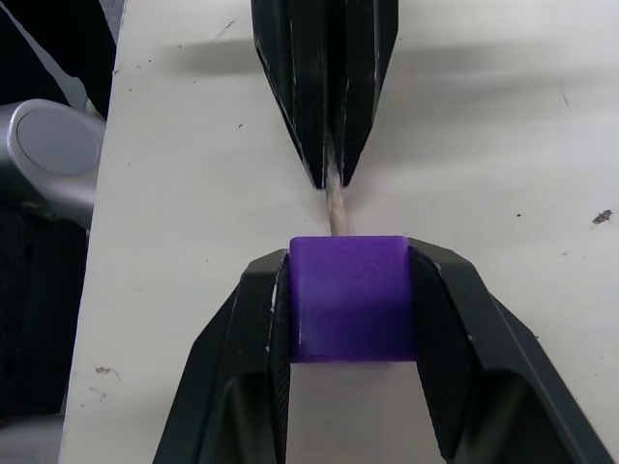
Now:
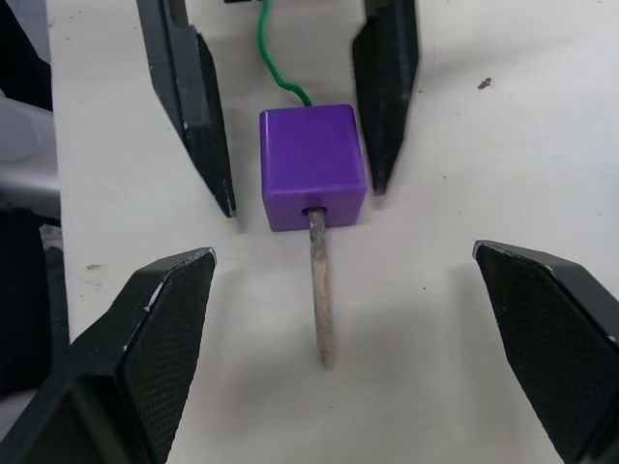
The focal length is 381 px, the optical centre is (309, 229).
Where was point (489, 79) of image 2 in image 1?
[609, 212]
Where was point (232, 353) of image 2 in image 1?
out of view
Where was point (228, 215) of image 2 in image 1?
moved
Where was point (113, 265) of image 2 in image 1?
[124, 373]
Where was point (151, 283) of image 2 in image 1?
on the gripper
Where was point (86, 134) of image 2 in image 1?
[126, 204]
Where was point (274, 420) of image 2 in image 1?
out of view
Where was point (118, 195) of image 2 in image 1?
[146, 286]
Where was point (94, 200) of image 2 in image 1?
[119, 286]
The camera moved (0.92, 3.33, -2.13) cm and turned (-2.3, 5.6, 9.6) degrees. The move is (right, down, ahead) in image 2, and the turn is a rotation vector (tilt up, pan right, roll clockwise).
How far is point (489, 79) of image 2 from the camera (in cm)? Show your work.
Match in image 1: (609, 212)
Lens distortion: small
With the camera's turn undone = (609, 212) rotated by (2.3, -5.6, -9.6) degrees = (547, 155)
Disparity in y = 155 - 79 = 76 px
Pixels from centre = 155 - 229 = -74 px
Depth = (focal length * move down - pixels from centre * move ahead) / disparity = (381 * 3.33 - (-74) * (-2.13)) / 76 = (1268.73 - 157.62) / 76 = 1111.11 / 76 = 14.6 cm
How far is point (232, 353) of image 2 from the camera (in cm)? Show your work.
Match in image 1: out of view, so can't triangulate
Estimated depth ≈ 11.1 cm
